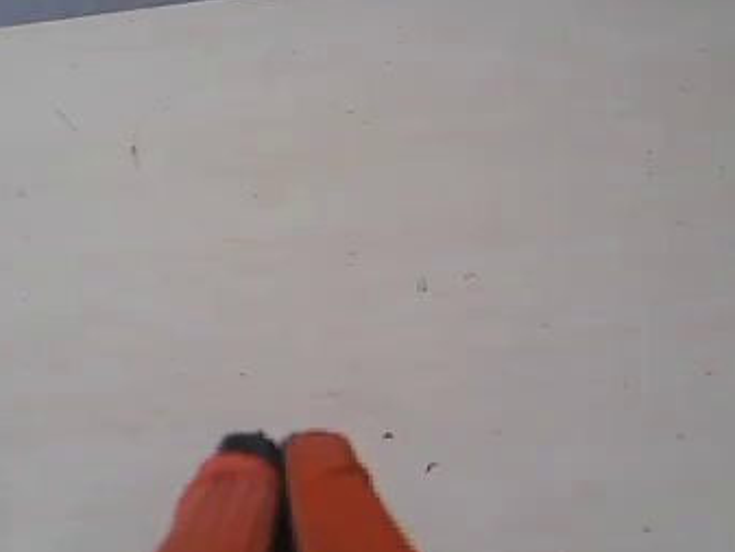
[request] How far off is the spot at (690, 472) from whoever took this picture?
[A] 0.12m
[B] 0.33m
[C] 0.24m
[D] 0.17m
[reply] B
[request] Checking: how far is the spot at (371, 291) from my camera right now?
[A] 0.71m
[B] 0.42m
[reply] B
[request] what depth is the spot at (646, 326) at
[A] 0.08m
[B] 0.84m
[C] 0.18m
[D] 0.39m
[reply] D
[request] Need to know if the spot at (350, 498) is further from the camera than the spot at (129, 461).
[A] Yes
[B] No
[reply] B
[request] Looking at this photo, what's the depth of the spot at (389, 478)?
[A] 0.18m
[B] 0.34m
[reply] B
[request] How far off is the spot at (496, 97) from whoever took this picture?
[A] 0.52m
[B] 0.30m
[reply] A
